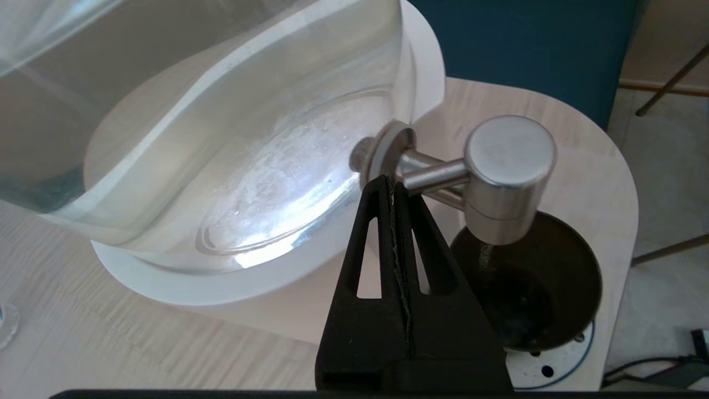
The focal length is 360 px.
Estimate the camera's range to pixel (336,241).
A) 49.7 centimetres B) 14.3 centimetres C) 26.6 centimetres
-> B)
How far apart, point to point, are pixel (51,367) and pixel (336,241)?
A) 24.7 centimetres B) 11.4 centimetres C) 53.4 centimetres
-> C)
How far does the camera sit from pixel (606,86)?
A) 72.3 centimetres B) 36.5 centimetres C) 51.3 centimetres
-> A)
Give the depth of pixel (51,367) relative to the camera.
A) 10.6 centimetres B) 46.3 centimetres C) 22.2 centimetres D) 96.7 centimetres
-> B)
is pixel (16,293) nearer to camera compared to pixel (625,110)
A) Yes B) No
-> A)
